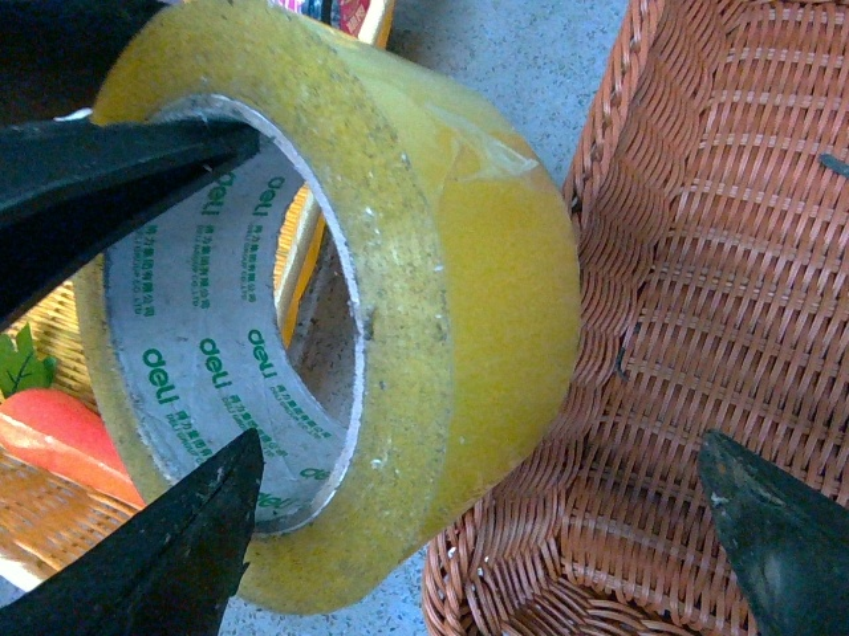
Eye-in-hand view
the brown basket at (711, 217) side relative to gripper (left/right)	Right
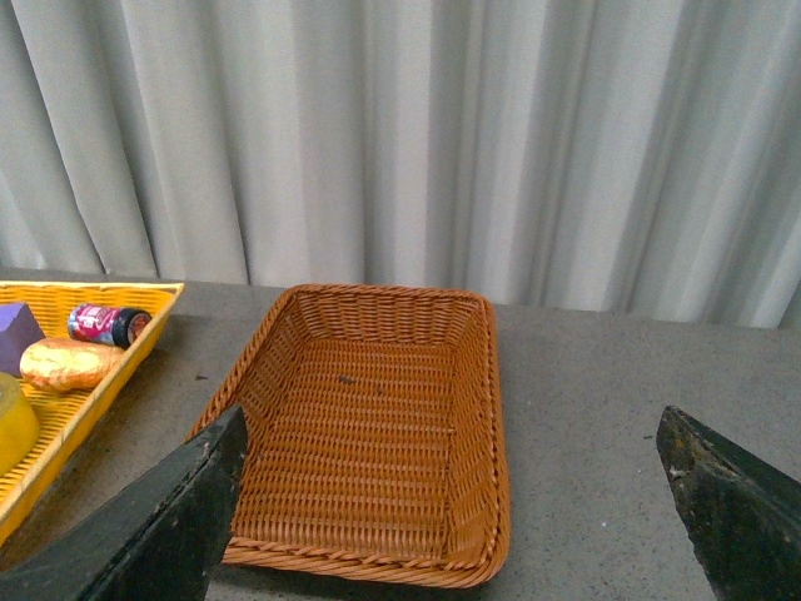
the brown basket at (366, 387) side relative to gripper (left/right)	Left
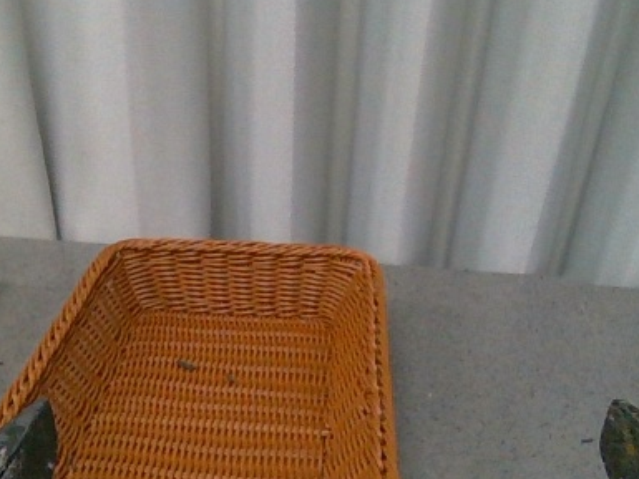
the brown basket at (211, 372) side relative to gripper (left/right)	Left
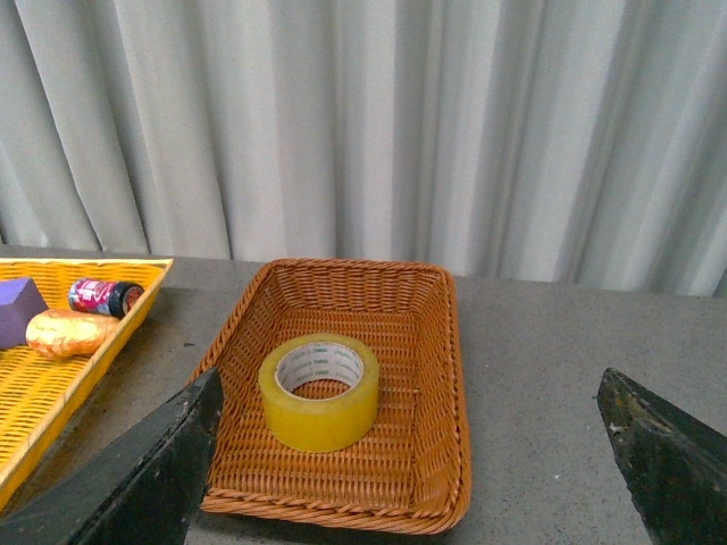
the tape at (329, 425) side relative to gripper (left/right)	Left
